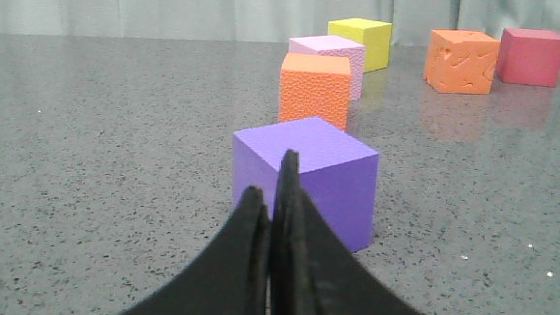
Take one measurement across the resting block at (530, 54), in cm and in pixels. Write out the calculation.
Physical span ≈ 6.9 cm
Opposite edges: (528, 84), (533, 29)
Apparent span = sqrt((533 - 528)^2 + (84 - 29)^2) = 55 px
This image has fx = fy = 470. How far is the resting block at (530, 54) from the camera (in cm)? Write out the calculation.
Depth = focal length * physical span / apparent span = 470 * 6.9 / 55 = 59.0 cm
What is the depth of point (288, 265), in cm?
8.9
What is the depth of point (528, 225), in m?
0.299
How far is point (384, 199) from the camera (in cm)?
32.3
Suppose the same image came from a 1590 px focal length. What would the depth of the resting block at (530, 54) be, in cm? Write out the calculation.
Depth = focal length * physical span / apparent span = 1590 * 6.9 / 55 = 199.5 cm
